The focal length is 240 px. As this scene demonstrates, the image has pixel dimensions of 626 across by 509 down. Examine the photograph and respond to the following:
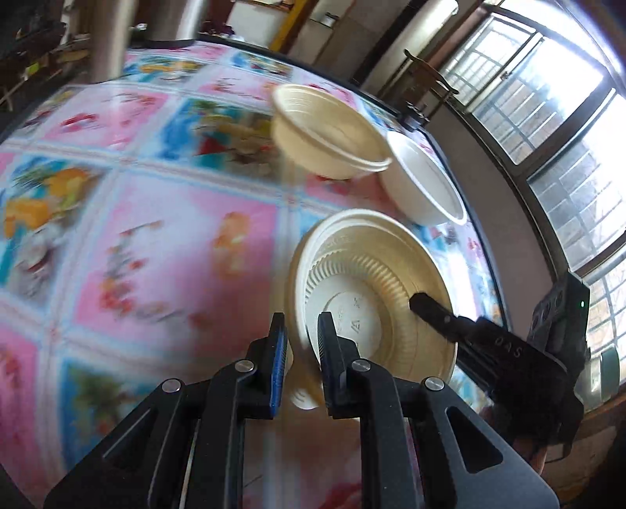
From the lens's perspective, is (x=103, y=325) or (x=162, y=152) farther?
(x=162, y=152)

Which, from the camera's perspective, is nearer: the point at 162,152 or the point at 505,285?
the point at 162,152

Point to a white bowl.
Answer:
(427, 184)

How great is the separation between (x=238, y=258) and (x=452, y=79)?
7.581 ft

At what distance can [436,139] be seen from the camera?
127.9cm

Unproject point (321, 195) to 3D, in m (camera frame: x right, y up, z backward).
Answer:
(0.019, 0.058, -0.225)

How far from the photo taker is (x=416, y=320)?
18.4cm

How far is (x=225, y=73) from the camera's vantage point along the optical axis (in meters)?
0.29

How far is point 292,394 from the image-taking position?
0.421ft

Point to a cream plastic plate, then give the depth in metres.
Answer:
(376, 282), 0.189 metres

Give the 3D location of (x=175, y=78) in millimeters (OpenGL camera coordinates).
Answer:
(-176, 249, -234)

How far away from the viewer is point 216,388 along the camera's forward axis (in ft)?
0.22

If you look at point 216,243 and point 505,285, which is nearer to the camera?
point 216,243

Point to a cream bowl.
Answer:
(325, 133)

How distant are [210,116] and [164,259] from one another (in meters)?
0.18

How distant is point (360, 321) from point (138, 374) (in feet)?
0.51

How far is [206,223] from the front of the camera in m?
0.16

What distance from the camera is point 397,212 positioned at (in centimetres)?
27.7

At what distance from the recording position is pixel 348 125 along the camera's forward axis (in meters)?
0.27

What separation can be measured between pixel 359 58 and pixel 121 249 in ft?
7.61
